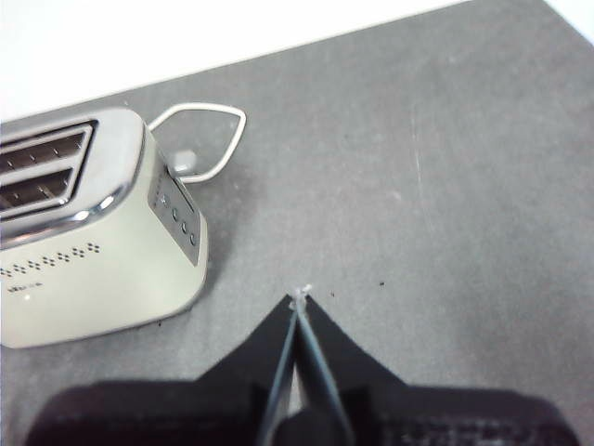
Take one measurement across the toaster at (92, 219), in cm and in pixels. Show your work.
True span ~ 22.0 cm
Edges: (75, 116), (112, 330)
Apparent span = sqrt((112 - 75)**2 + (330 - 116)**2) = 217 px
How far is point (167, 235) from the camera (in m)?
0.39
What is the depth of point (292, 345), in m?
0.11
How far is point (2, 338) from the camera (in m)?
0.43
